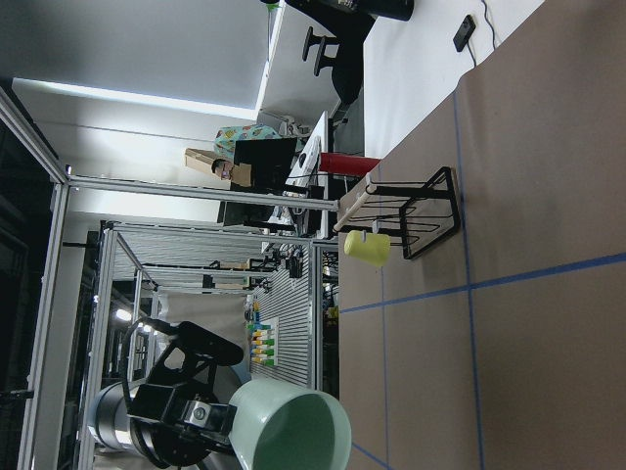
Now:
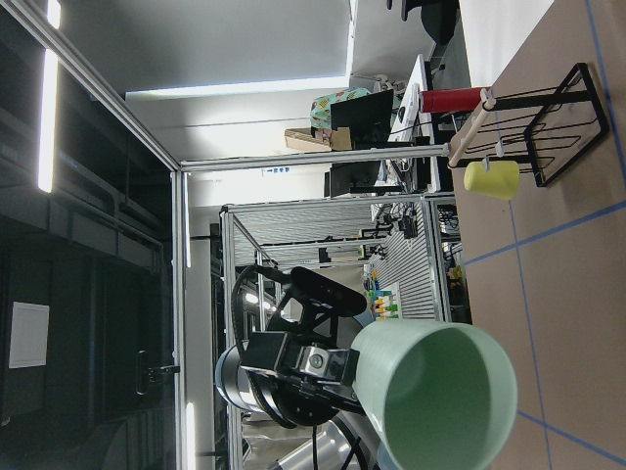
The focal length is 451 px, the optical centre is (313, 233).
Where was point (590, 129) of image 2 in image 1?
[447, 222]
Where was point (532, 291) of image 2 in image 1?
[390, 347]
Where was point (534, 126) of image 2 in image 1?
[406, 208]
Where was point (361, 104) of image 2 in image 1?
[265, 145]
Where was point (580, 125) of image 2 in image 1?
[440, 217]
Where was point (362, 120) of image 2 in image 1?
[264, 161]
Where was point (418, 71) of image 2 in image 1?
[321, 126]
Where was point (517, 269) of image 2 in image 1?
[381, 326]
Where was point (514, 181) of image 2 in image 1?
[385, 252]
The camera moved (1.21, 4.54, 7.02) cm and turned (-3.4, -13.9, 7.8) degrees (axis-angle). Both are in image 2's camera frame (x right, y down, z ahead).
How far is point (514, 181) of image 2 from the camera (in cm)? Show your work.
In image 1: (385, 252)
Lens distortion: small
Without the rotation = (385, 252) rotated by (3.4, 13.9, -7.8) degrees = (504, 207)
Disparity in y = 207 - 181 = 26 px
Pixels from centre = 207 - 233 = -26 px
Depth = (focal length * move down - pixels from centre * move ahead) / disparity = (451 * 4.54 - (-26) * 7.02) / 26 = (2047.54 - (-182.52)) / 26 = 2230.06 / 26 = 85.8 cm
